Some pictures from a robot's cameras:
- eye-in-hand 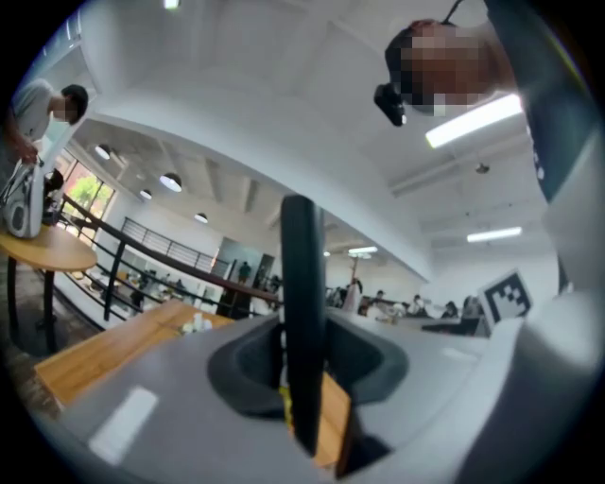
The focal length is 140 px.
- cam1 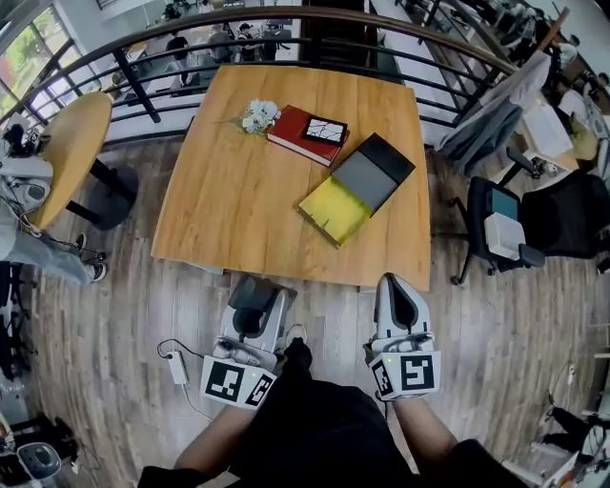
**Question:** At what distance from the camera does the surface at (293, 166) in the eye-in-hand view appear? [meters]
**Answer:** ~1.62 m

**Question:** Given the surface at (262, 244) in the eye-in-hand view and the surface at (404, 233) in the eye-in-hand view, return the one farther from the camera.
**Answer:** the surface at (262, 244) in the eye-in-hand view

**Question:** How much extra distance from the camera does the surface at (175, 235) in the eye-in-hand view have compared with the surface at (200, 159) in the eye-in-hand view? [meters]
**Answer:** ~1.54 m

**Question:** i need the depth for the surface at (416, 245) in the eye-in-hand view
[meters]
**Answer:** ~2.98 m

